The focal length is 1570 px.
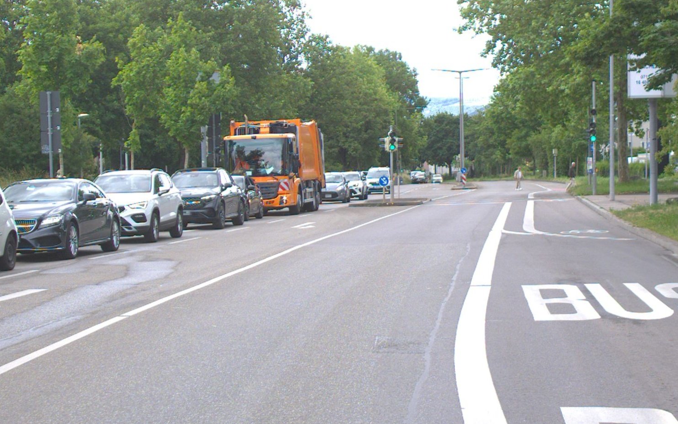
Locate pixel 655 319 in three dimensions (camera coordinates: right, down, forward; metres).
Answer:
(2.93, 0.99, 14.60)

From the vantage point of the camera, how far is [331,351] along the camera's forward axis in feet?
40.5

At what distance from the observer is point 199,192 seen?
41.1 metres

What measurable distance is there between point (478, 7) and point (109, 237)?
46.8 metres

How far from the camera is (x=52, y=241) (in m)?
26.3

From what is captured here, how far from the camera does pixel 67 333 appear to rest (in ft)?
44.6

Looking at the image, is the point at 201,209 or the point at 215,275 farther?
the point at 201,209

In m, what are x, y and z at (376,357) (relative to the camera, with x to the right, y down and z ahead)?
(0.29, 1.11, 12.03)

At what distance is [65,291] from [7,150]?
158 ft

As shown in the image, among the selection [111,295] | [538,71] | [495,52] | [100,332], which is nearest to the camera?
[100,332]

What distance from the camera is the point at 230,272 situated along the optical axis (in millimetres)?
21414

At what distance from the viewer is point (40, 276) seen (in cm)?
2112

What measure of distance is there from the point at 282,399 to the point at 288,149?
44.9 meters

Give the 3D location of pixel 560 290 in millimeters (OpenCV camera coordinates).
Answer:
(2495, 887, 17757)

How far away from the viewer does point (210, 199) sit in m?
41.1

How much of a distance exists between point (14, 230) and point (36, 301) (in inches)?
257

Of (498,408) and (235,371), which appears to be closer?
(498,408)

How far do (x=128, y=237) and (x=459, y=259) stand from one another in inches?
341

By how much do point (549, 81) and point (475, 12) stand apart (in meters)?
5.66

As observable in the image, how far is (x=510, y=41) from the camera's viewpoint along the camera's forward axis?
243 ft

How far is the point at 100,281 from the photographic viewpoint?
65.7 feet

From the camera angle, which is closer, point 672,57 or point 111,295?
point 111,295

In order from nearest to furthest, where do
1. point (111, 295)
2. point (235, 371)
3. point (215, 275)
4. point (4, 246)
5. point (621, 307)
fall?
point (235, 371) → point (621, 307) → point (111, 295) → point (215, 275) → point (4, 246)
